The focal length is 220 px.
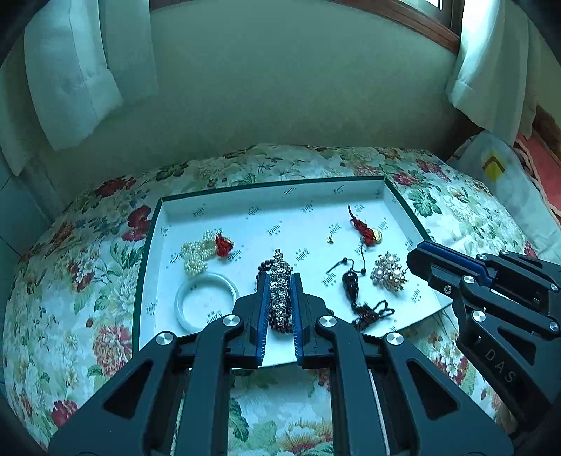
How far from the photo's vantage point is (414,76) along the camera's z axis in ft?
1.300

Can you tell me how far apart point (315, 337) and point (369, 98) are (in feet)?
1.837

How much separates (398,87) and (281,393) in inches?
26.03

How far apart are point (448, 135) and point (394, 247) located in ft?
2.182

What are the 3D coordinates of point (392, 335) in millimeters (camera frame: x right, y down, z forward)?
(42, 40, 66)

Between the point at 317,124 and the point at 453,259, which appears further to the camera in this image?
the point at 317,124

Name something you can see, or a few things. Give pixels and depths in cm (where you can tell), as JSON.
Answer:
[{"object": "red knot", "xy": [223, 246], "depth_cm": 23.2}, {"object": "white bangle", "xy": [207, 302]}, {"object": "pearl-and-gold brooch", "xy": [389, 272], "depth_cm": 21.1}, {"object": "shallow white tray", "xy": [245, 210], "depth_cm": 28.8}, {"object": "black cord", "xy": [351, 284]}, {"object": "gold charm", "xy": [377, 235], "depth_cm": 25.8}]

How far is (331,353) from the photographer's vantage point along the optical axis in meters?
0.065

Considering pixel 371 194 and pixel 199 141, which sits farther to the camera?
pixel 199 141

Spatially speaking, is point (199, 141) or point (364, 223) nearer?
point (364, 223)

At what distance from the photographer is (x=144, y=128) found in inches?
14.52

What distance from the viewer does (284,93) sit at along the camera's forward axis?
1.334 ft

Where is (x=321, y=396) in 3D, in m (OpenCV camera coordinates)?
(0.037, 0.150, 0.145)

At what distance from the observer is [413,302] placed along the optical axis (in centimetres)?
20.0

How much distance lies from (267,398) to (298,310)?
128 millimetres

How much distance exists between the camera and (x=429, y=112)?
485mm

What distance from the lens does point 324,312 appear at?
0.287 feet

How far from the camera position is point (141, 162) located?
16.13 inches
